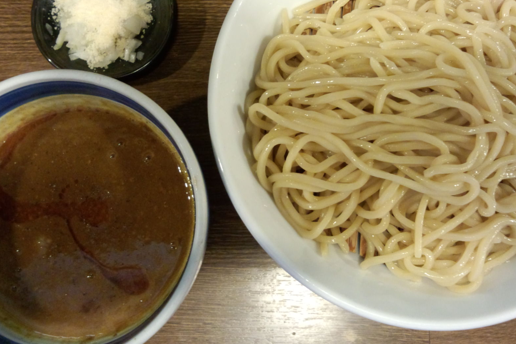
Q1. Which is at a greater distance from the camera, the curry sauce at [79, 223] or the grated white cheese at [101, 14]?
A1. The grated white cheese

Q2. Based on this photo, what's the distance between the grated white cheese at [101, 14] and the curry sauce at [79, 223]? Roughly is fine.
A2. 13 cm

